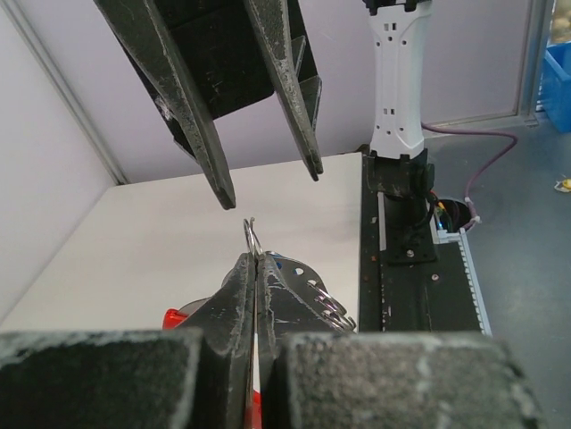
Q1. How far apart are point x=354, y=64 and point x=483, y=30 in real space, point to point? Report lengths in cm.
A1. 23.8 centimetres

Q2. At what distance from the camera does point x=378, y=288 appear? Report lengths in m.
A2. 0.582 metres

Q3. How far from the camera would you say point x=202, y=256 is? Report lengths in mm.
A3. 734 millimetres

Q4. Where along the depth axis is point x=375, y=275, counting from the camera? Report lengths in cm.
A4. 60.2 centimetres

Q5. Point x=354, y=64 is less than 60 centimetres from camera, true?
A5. no

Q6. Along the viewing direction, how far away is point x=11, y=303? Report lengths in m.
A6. 0.758 metres

